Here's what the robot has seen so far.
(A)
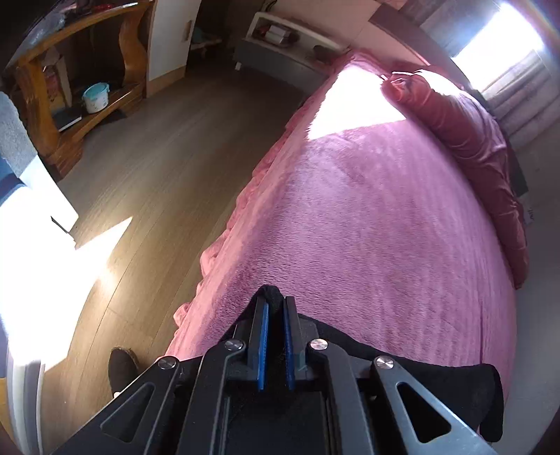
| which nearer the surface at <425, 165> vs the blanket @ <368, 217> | The blanket @ <368, 217> |
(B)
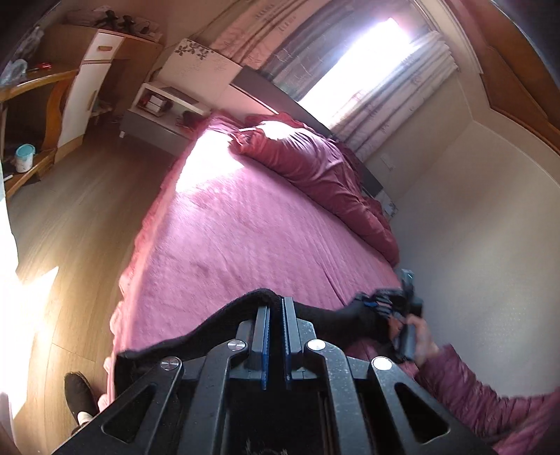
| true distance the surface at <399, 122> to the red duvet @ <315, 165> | 137.2 cm |
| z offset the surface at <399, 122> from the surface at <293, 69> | 30.6 cm |
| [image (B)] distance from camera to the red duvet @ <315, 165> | 112.4 cm |
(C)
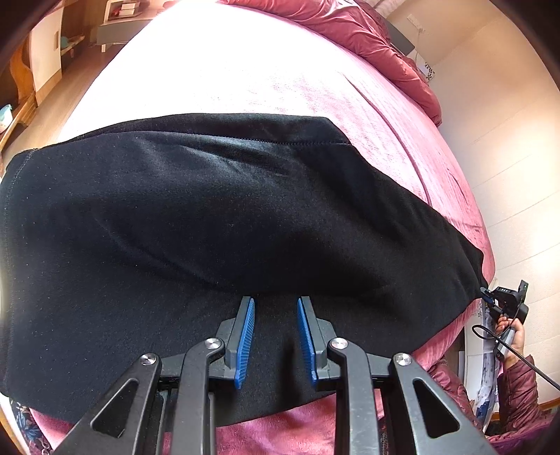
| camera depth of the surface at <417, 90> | 86.3 cm |
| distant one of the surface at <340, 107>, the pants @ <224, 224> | The surface at <340, 107> |
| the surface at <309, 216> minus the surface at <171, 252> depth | 3.1 cm |
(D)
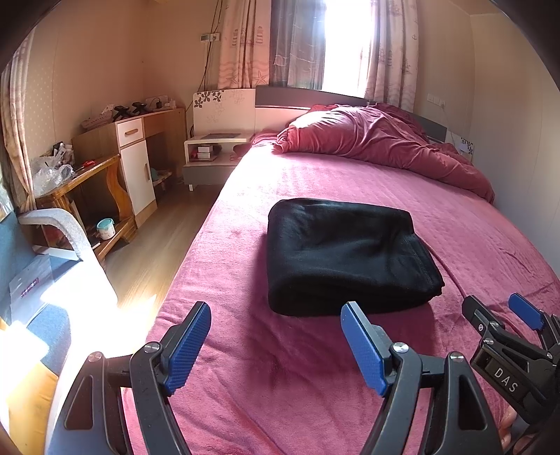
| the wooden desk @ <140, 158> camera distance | 114.7 cm |
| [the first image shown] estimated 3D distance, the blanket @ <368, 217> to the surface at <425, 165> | 29.8 cm |
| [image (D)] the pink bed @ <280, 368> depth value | 23.7 cm |
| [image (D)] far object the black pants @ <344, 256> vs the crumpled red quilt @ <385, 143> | The crumpled red quilt |
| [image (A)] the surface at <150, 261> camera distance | 54.1 cm |
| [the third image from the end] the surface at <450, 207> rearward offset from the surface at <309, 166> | 77.4 cm |
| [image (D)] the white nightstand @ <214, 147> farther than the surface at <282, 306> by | 133.7 cm |
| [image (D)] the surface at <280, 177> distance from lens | 73.7 cm |
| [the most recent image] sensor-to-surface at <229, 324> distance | 28.3 cm |
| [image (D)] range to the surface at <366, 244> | 34.0 cm |
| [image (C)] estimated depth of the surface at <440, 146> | 70.0 cm |
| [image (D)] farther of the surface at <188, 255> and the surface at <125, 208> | The surface at <125, 208> |
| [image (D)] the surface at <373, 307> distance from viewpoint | 28.4 cm |
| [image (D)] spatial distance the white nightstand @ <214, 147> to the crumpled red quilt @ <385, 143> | 130.6 cm |
